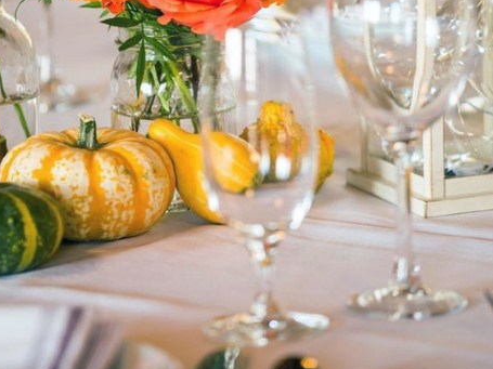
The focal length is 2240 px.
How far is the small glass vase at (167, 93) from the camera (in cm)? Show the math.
Opposite edges: (110, 96), (231, 96)
True size ~ 7.7 cm
Apparent size = 231 - 110 = 121 px
Depth = focal length * true size / apparent size = 2240 * 7.7 / 121 = 142.5 cm
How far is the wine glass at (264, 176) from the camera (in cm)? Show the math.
Opposite edges: (250, 20), (266, 345)
True size ~ 17.8 cm
Apparent size = sqrt((266 - 250)**2 + (345 - 20)**2) = 325 px
Depth = focal length * true size / apparent size = 2240 * 17.8 / 325 = 122.7 cm
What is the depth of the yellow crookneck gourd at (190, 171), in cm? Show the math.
Opposite edges: (152, 121), (243, 192)
True size ~ 7.2 cm
Apparent size = sqrt((243 - 152)**2 + (192 - 121)**2) = 115 px
Depth = focal length * true size / apparent size = 2240 * 7.2 / 115 = 140.2 cm
